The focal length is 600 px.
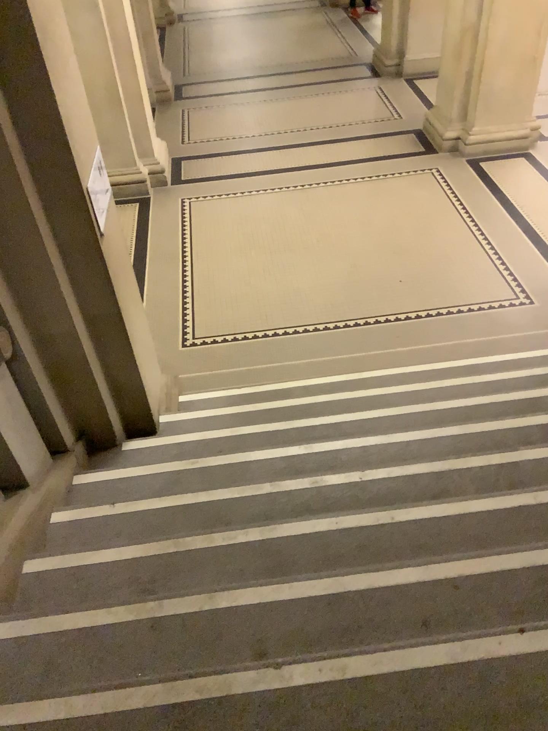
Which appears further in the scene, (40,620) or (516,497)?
(516,497)

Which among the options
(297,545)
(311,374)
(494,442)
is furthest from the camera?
(311,374)

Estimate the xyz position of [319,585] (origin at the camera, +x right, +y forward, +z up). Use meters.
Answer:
(0.15, 1.92, -0.73)

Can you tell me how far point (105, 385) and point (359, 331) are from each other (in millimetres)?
2163

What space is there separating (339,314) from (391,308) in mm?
405

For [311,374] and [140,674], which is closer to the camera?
[140,674]

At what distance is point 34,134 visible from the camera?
2250 millimetres

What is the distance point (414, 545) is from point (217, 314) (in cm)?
302

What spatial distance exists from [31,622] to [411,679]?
115 cm

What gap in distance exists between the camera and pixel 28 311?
2586 mm

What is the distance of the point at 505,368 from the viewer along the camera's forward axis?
12.5ft

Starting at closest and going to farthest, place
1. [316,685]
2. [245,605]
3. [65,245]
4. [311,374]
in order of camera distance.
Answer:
[316,685] < [245,605] < [65,245] < [311,374]

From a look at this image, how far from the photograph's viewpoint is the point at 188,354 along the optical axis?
4.52 meters

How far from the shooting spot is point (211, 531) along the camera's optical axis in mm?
2340

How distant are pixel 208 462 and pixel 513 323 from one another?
2.69 metres

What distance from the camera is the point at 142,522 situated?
2.44 meters

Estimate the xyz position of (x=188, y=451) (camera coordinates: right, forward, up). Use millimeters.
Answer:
(-437, 3121, -483)

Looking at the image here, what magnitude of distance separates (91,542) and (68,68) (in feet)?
5.91

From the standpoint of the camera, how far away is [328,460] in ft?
9.36

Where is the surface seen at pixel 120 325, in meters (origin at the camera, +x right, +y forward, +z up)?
(-0.77, 3.06, 0.16)

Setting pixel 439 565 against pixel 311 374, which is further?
pixel 311 374

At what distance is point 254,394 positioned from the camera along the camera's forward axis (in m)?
3.88

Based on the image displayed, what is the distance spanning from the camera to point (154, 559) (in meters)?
2.18
